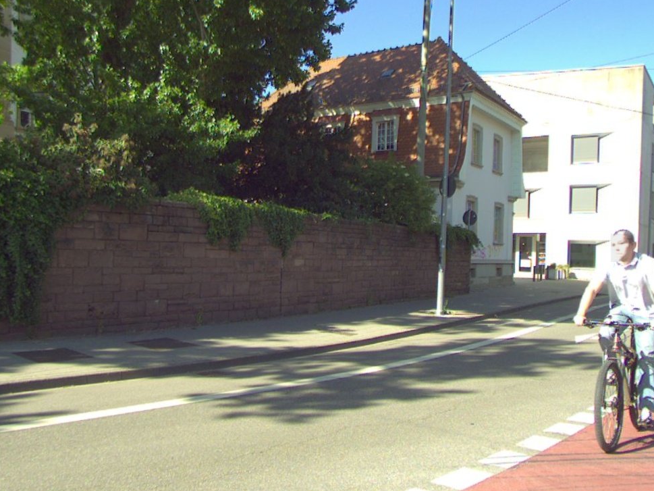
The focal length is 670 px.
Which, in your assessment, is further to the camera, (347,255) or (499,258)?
(499,258)

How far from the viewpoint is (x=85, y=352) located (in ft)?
31.2

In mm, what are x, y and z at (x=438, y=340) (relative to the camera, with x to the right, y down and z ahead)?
(2147, 1780, 13425)

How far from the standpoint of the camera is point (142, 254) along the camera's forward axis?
12111 mm

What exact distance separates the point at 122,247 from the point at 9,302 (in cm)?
229

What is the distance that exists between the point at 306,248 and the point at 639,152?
36104 millimetres

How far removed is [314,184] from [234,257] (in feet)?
17.7

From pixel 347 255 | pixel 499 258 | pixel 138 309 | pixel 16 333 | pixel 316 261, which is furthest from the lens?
pixel 499 258

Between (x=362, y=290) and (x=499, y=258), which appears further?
(x=499, y=258)

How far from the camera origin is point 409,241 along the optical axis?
21774 mm

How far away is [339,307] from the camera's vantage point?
1797 cm

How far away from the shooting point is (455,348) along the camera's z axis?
1216cm

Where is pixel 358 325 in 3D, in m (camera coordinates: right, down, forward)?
(0.63, 1.66, 14.46)

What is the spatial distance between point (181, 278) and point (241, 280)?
1.79m

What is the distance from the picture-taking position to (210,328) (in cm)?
1266

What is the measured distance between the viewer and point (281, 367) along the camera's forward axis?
9787mm

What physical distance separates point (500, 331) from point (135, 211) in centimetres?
819

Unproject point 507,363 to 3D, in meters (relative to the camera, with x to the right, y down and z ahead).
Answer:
(2.72, 1.74, 10.57)

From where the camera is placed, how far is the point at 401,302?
20.6 m

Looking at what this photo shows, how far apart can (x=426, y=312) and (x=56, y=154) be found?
34.4 feet

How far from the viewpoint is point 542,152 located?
162 ft

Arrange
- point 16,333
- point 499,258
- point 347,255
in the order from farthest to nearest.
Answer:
point 499,258, point 347,255, point 16,333

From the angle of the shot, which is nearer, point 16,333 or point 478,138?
point 16,333
